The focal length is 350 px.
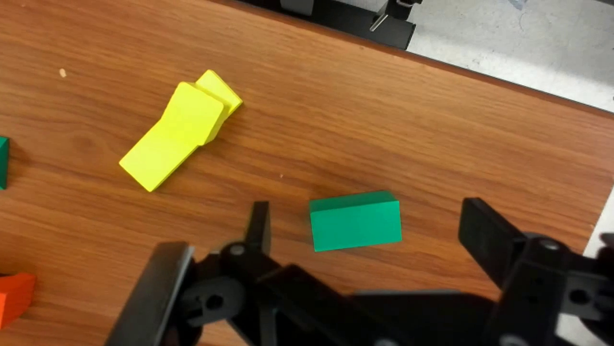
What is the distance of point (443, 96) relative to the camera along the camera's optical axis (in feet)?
0.809

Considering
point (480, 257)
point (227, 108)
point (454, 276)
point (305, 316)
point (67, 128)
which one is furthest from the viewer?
point (454, 276)

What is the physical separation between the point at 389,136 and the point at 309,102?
0.062m

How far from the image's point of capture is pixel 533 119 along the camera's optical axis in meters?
0.249

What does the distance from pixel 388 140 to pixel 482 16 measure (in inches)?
34.50

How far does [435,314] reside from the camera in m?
0.088

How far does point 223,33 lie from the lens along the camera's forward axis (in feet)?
0.784

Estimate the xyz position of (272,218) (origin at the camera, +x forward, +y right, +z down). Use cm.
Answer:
(26.2, -2.6, 3.3)

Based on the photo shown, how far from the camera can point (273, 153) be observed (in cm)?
25.3

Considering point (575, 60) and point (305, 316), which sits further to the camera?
point (575, 60)

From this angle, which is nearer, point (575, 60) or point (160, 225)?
point (160, 225)

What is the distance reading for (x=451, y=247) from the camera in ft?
0.878

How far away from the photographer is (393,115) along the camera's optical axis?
24.9cm

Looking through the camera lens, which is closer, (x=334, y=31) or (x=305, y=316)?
(x=305, y=316)

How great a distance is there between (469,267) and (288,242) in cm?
14.1

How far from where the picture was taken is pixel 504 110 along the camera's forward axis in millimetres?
248

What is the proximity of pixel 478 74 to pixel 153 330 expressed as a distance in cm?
25.5

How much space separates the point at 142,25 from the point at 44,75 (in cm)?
7.7

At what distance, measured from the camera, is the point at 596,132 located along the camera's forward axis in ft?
0.822

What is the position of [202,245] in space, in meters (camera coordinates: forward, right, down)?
(0.265, -0.079, 0.053)

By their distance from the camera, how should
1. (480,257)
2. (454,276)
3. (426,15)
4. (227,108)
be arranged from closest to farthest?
(480,257) → (227,108) → (454,276) → (426,15)

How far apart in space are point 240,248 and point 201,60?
0.561ft

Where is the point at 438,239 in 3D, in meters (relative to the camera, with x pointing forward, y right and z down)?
(0.266, 0.099, 0.049)
